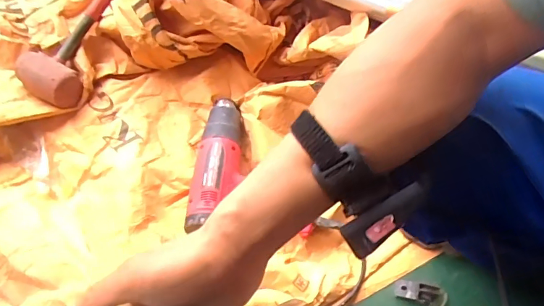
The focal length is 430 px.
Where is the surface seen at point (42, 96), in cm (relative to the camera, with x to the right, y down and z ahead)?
(-39.8, -9.8, 77.1)

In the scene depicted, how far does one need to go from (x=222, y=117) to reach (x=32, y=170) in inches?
12.67

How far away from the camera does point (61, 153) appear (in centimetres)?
74.5

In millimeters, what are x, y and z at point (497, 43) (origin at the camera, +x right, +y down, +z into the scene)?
(147, -71, 279)

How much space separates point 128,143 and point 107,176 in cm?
6.7

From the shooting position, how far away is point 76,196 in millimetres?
679

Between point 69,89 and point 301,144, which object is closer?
point 301,144

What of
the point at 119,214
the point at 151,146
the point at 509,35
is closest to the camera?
the point at 509,35

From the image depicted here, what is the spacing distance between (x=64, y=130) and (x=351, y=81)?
2.068 feet

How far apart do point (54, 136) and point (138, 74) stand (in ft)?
0.605

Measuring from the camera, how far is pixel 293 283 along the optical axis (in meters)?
0.602

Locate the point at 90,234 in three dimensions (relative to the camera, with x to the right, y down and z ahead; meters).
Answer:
(-0.263, 0.118, 0.634)

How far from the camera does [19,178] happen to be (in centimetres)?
72.0

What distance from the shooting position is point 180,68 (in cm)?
81.4

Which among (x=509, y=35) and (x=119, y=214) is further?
(x=119, y=214)

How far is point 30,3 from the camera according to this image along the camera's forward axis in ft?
3.041

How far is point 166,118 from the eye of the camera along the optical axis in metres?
0.775

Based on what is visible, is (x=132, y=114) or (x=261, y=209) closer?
(x=261, y=209)

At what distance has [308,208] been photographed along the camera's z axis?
0.319 m

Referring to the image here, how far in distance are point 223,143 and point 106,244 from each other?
0.221 m

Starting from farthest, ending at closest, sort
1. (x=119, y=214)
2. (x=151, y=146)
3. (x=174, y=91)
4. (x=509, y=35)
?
(x=174, y=91) → (x=151, y=146) → (x=119, y=214) → (x=509, y=35)

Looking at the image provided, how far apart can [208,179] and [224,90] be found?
224 millimetres

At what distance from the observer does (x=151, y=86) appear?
2.619 feet
